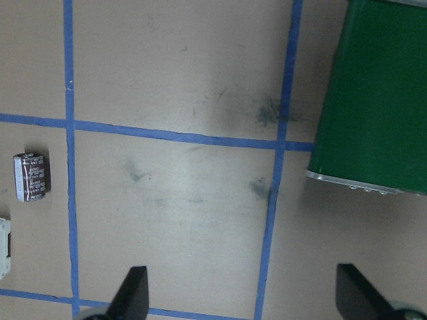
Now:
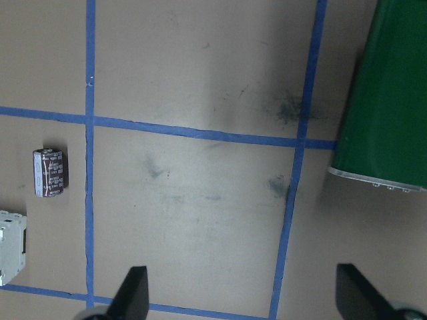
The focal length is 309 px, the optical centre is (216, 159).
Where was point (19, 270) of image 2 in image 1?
[4, 274]
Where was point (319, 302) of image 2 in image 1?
[303, 303]
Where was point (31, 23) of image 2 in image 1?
[10, 28]
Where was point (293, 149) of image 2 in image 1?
[273, 151]
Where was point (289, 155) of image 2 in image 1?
[270, 157]
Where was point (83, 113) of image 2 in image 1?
[64, 117]
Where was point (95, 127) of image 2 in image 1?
[75, 131]
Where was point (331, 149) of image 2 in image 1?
[310, 150]
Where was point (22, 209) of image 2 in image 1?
[5, 213]
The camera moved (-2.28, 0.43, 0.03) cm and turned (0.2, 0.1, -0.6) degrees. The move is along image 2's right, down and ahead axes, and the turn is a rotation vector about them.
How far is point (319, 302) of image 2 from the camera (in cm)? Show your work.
In image 1: (303, 303)
Lens distortion: small
Without the rotation = (303, 303) rotated by (-0.2, -0.1, 0.6) degrees = (301, 305)
Shift in x = 301 - 319 = -18 px
Pixels from centre = 301 - 216 = 85 px
Depth = (focal length · move right - pixels from centre · move ahead) / shift = (309 · (-2.28) - 85 · 0.03) / (-18) = (-704.52 - 2.55) / (-18) = -707.07 / (-18) = 39.3 cm
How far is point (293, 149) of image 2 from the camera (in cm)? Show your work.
In image 1: (273, 151)
Lens distortion: small
Without the rotation = (273, 151) rotated by (-0.2, -0.1, 0.6) degrees = (273, 153)
Shift in x = 273 - 293 = -20 px
Pixels from centre = 273 - 216 = 57 px
Depth = (focal length · move right - pixels from centre · move ahead) / shift = (309 · (-2.28) - 57 · 0.03) / (-20) = (-704.52 - 1.71) / (-20) = -706.23 / (-20) = 35.3 cm
